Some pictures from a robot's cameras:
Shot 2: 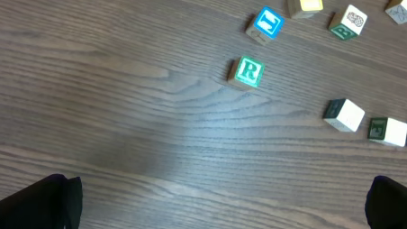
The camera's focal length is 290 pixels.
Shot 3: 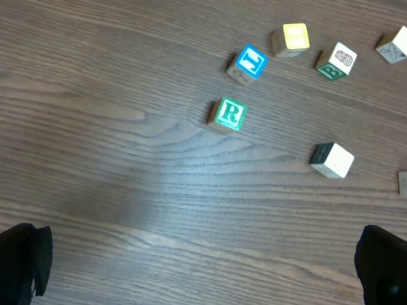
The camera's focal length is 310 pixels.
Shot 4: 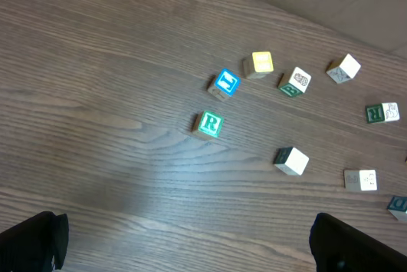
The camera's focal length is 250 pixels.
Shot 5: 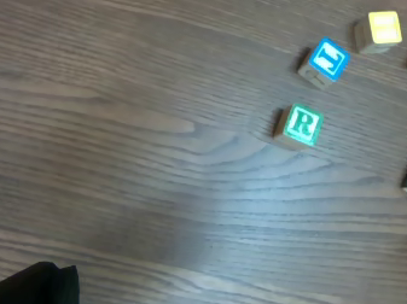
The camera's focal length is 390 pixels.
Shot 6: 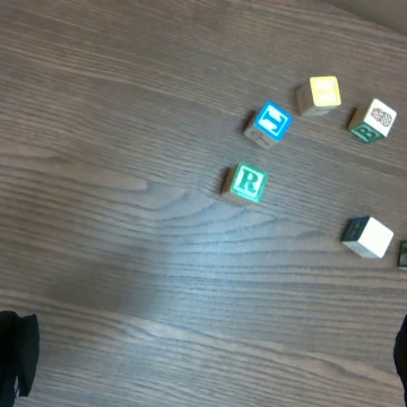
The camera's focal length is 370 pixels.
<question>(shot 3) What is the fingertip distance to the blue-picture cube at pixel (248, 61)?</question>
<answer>About 28.2 centimetres.</answer>
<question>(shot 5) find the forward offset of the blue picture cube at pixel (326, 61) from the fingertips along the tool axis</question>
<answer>About 27.3 centimetres.</answer>
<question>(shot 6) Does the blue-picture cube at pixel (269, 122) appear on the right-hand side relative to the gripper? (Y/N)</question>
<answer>Y.</answer>
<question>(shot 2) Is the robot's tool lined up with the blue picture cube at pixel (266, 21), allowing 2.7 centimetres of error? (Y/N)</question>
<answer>N.</answer>
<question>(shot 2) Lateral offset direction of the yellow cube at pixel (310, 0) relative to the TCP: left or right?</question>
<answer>Right.</answer>
